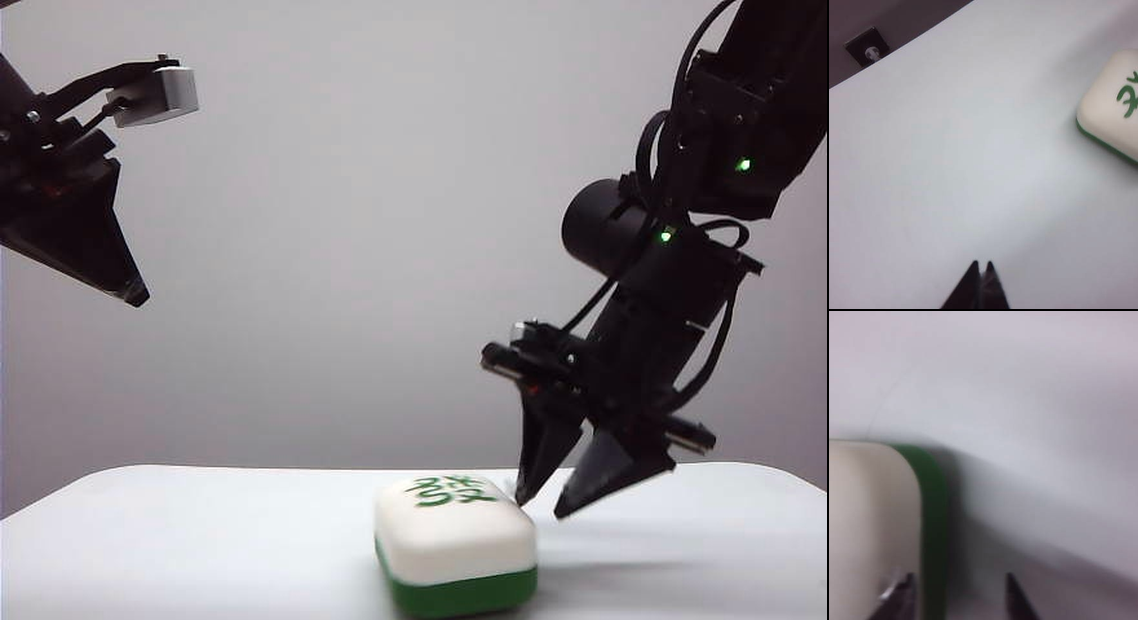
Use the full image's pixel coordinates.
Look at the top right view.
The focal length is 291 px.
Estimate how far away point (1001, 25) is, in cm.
35.7
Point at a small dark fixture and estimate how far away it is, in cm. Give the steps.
Location: (865, 46)
Edges: (853, 57), (883, 38)
Size in the image = √((883 − 853)² + (57 − 38)²) = 36 px
Physical size ≈ 8.7 cm
Depth = focal length × physical size / size in the image = 291 × 8.7 / 36 = 70.3 cm
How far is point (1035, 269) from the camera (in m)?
0.27
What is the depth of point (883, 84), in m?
0.34
